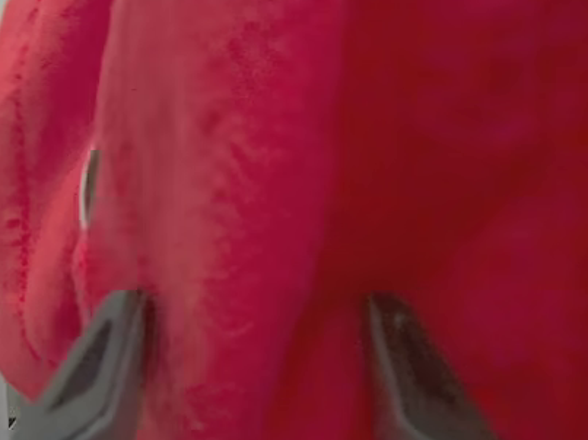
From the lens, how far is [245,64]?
9.1 cm

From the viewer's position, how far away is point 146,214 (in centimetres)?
10.6

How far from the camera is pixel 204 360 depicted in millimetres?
97

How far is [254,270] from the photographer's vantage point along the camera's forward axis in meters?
0.094

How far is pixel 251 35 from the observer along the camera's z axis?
90mm

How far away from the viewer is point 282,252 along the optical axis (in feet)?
0.307
